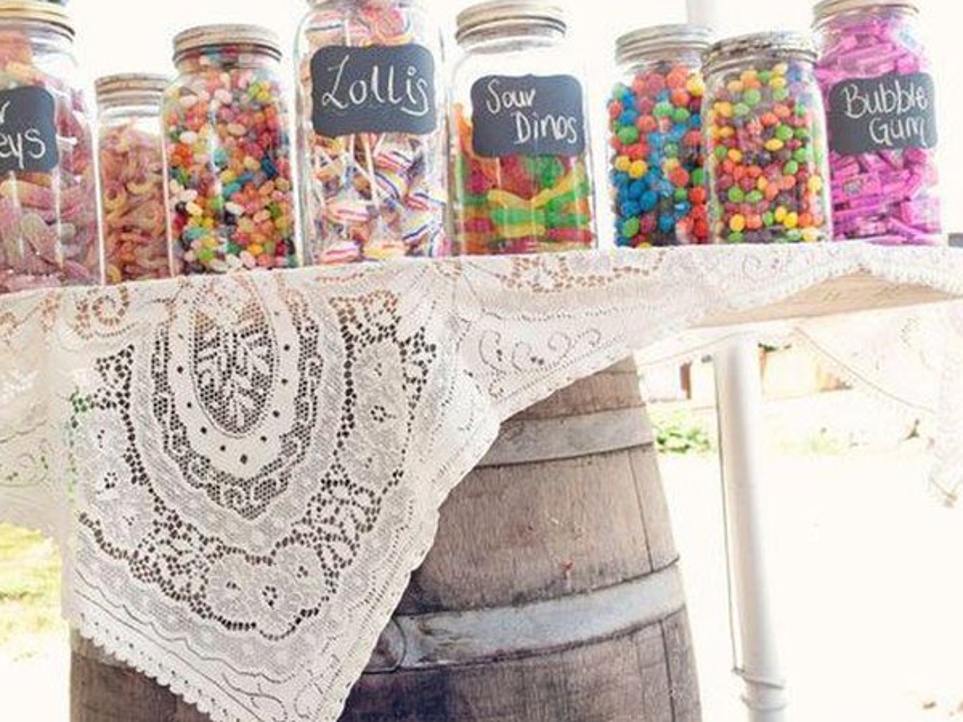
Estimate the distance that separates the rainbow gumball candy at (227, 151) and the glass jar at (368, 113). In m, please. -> 0.16 m.
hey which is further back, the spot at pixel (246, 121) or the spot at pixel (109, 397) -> The spot at pixel (246, 121).
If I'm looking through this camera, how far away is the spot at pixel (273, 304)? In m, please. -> 1.40 m.
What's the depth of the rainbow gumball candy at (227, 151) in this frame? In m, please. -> 1.61 m.
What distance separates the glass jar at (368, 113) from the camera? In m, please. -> 1.52 m.
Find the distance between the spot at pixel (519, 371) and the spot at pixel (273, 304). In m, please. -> 0.20 m.
